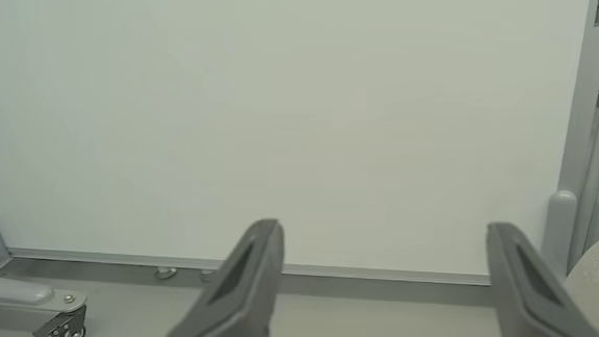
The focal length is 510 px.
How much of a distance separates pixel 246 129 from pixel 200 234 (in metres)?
0.206

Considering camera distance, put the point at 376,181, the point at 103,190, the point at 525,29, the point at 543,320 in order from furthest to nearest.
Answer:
the point at 103,190, the point at 376,181, the point at 525,29, the point at 543,320

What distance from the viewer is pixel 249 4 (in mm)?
667

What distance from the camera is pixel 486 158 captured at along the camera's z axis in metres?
0.675

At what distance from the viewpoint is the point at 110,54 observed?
74.1 centimetres

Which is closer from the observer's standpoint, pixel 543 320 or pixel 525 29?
pixel 543 320

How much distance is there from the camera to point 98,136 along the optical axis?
80.2 centimetres

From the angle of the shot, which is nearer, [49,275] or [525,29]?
[525,29]

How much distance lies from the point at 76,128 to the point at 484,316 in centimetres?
68.6

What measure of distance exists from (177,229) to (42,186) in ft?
0.742

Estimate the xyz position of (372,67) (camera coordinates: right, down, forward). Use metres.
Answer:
(0.097, -0.131, 0.662)

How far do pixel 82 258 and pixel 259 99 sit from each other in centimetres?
44.8

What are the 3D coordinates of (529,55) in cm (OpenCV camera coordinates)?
(28.6, -14.1, 60.9)

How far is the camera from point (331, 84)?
0.685 meters

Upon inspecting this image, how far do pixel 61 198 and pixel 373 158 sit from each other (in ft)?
1.678

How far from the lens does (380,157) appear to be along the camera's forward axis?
0.712m

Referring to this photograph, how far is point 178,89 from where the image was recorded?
739mm

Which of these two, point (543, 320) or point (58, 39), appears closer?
point (543, 320)

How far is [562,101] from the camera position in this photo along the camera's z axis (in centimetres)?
62.1

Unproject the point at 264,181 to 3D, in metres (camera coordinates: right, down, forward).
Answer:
(-0.049, 0.020, 0.771)

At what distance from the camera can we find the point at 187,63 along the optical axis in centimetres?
72.0

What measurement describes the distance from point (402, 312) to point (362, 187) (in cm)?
22.4

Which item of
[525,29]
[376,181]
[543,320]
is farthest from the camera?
[376,181]
